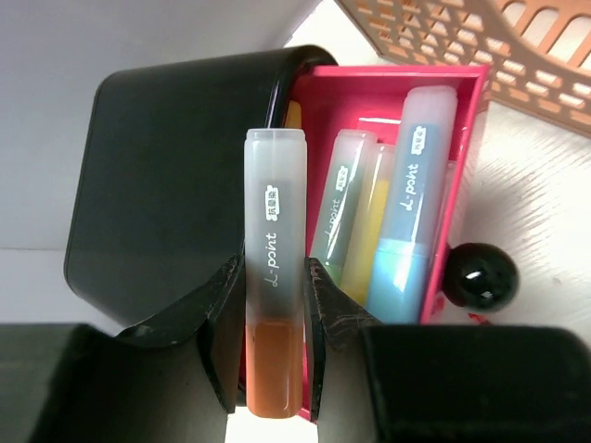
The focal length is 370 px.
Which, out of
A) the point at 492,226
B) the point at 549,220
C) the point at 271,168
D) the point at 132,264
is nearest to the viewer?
the point at 271,168

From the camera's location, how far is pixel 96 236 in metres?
0.256

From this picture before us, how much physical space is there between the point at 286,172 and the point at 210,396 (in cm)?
8.0

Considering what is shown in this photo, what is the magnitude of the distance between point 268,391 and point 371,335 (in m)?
0.122

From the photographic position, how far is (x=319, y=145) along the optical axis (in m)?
0.207

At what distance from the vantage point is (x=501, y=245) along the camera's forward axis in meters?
0.272

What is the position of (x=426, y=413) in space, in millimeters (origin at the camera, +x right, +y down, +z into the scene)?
(11, 16, 29)

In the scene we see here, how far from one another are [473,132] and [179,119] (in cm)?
15.7

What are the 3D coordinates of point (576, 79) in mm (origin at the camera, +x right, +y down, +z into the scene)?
(147, -74, 192)

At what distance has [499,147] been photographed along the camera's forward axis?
28.0cm

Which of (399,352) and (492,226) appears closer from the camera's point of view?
(399,352)

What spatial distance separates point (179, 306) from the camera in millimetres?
92

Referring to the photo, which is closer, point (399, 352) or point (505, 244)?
point (399, 352)

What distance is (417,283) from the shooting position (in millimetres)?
147

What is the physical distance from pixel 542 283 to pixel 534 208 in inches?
2.10

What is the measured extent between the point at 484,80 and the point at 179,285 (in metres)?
0.176

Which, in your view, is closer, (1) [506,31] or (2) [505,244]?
(1) [506,31]

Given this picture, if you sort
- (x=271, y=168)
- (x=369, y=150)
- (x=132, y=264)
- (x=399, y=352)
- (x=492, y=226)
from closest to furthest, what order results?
1. (x=399, y=352)
2. (x=271, y=168)
3. (x=369, y=150)
4. (x=132, y=264)
5. (x=492, y=226)

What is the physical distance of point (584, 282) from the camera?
0.242 meters

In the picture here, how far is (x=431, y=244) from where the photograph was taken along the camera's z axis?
0.485 feet

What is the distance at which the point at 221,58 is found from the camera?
0.212m

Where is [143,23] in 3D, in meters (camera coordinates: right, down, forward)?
(-0.147, -0.191, 0.348)

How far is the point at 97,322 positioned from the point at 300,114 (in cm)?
52.6
